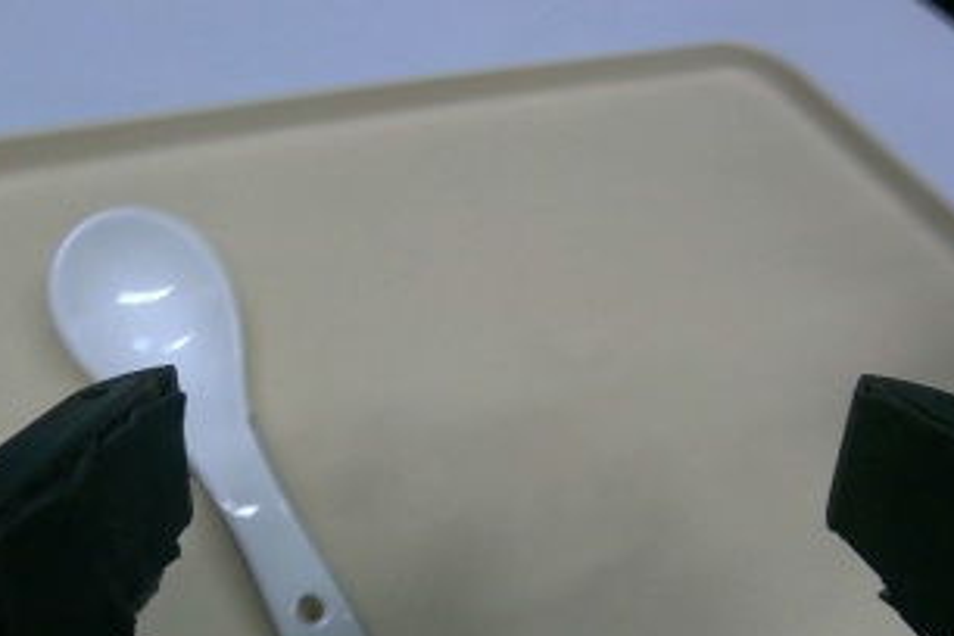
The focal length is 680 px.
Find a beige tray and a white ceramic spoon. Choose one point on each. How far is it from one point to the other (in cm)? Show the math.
Beige tray: pixel (659, 313), depth ≈ 23.5 cm
White ceramic spoon: pixel (201, 422), depth ≈ 17.1 cm
Gap in the image plane ≈ 14.0 cm
Depth gap = 23.5 - 17.1 = 6.4 cm
Distance = √(gap in the image plane² + depth gap²) = √(14.0² + 6.4²) = 15.4 cm
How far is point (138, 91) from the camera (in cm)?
25.1
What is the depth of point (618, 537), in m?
0.18
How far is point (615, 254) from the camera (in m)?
0.25
